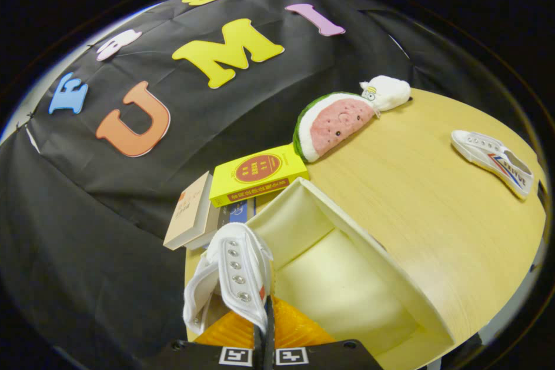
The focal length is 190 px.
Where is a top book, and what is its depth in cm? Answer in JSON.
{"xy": [257, 174], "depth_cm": 47.6}
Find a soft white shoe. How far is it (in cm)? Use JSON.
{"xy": [234, 270], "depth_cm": 13.0}
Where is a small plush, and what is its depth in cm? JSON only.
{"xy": [333, 117], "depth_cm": 41.9}
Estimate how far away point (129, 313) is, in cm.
52.6
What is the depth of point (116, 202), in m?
0.689
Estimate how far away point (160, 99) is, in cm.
48.7
